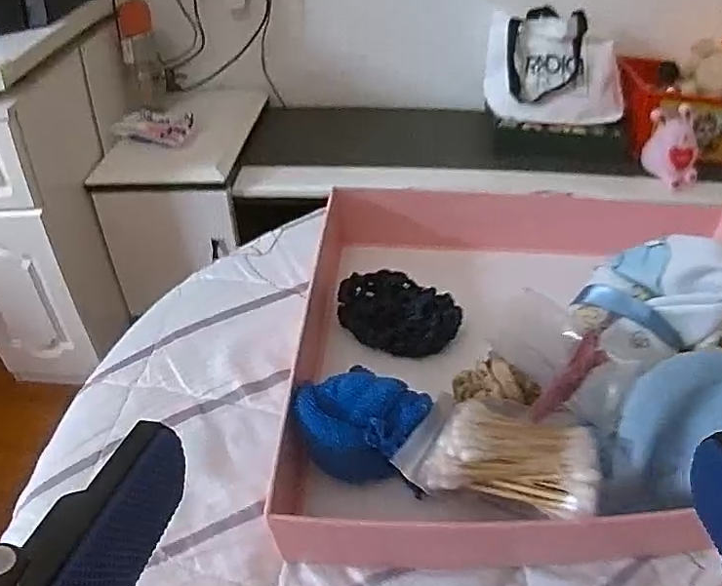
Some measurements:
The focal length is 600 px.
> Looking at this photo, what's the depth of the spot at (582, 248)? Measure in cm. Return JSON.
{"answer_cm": 53.1}
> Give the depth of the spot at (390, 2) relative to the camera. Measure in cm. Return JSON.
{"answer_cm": 153.4}
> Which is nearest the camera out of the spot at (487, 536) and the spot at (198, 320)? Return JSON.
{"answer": "spot at (487, 536)"}
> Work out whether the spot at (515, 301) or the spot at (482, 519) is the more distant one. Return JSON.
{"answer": "spot at (515, 301)"}
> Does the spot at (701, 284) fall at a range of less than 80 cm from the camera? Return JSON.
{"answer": true}
